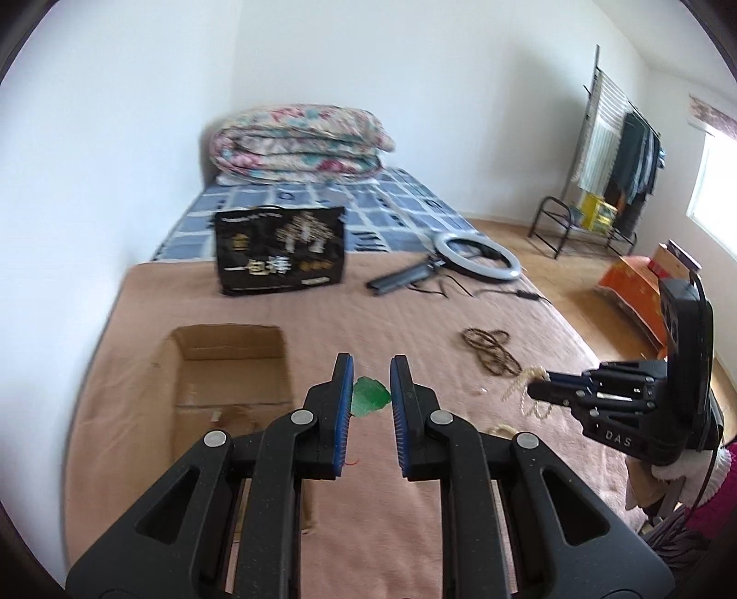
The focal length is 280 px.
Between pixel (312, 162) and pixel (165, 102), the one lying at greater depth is pixel (312, 162).
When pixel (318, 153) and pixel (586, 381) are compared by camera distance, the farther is pixel (318, 153).
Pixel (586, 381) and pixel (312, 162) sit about 112 cm from each other.
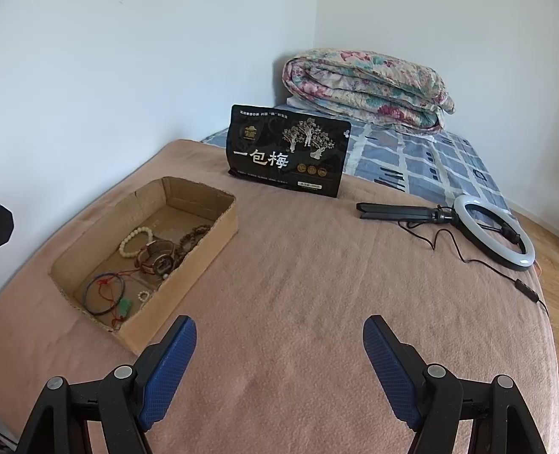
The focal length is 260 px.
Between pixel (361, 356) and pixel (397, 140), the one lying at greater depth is pixel (397, 140).
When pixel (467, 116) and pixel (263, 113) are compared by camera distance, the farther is pixel (467, 116).
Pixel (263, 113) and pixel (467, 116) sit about 137 cm from each other.
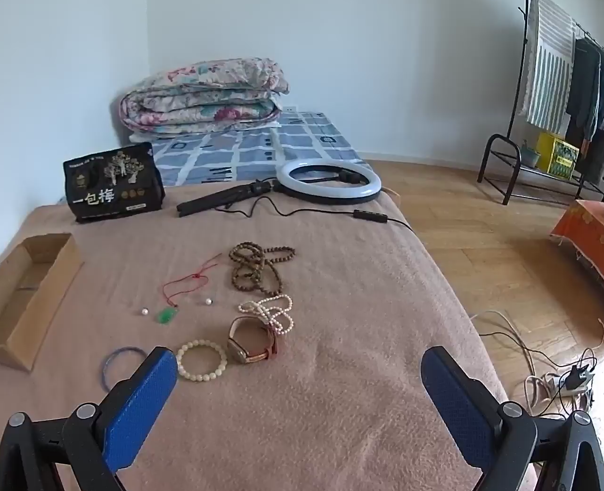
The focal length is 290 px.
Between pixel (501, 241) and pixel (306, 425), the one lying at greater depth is pixel (501, 241).
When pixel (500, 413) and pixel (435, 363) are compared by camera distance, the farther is pixel (435, 363).
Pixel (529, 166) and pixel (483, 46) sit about 87 cm from each other.
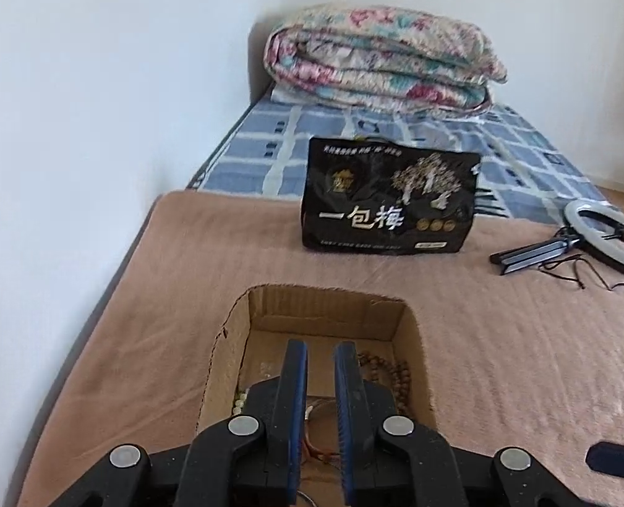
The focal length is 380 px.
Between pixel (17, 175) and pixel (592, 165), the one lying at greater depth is pixel (592, 165).
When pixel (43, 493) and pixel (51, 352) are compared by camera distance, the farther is pixel (51, 352).
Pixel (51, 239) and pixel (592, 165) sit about 217 cm from each other.
